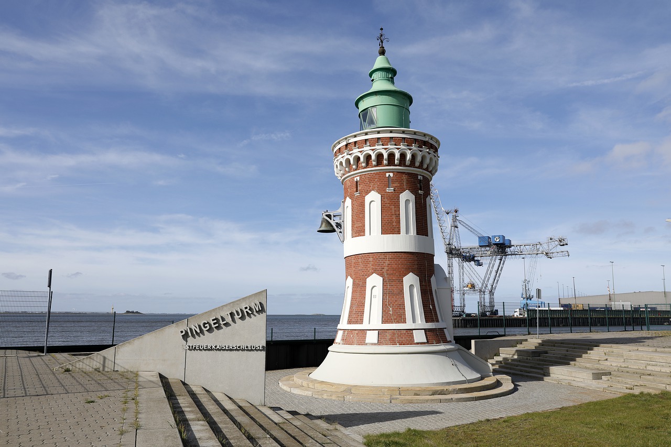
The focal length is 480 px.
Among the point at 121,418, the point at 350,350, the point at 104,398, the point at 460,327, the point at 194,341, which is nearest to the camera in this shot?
the point at 121,418

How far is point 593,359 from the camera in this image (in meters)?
18.6

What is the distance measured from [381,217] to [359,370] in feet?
17.0

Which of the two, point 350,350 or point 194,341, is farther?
point 350,350

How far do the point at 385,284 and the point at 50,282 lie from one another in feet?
43.6

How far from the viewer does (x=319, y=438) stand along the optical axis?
8977 mm

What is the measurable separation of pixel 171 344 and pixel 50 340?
135ft

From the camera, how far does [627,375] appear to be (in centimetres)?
1598

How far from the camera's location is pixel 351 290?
16.9 meters

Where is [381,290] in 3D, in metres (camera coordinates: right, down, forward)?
(1.56, 2.28, 16.17)

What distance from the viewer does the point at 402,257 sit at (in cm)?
1642

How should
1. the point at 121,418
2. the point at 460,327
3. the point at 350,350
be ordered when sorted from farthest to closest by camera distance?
the point at 460,327 → the point at 350,350 → the point at 121,418

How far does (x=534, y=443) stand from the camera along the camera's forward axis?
8.95m

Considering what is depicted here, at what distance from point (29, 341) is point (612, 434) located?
46.9 metres

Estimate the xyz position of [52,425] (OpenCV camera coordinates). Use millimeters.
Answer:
(-4569, 3263, 7680)

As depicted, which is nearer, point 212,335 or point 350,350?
point 212,335

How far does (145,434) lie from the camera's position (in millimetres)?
7055

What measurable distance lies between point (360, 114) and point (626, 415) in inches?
510

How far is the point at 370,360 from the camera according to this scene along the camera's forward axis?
15.3 metres

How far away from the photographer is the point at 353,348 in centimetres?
1576

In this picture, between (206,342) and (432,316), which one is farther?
(432,316)

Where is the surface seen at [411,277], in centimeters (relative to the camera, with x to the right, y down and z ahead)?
(262, 187, 1633)

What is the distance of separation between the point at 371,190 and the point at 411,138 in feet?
7.53
